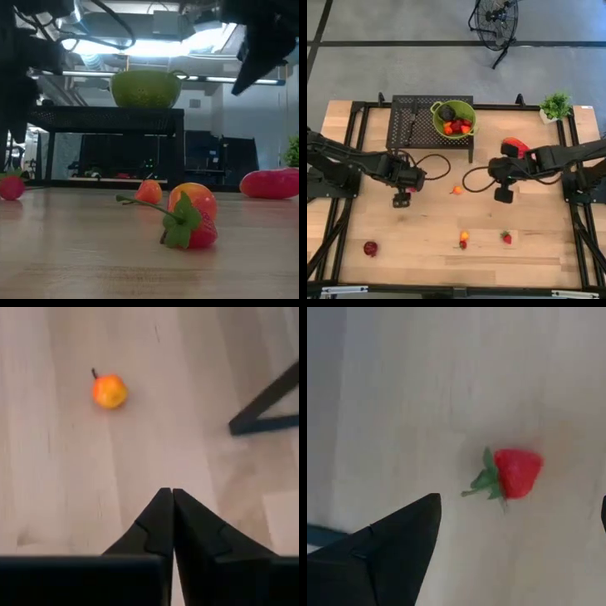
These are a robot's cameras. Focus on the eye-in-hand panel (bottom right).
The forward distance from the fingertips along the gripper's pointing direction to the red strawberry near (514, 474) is 5.6 cm.
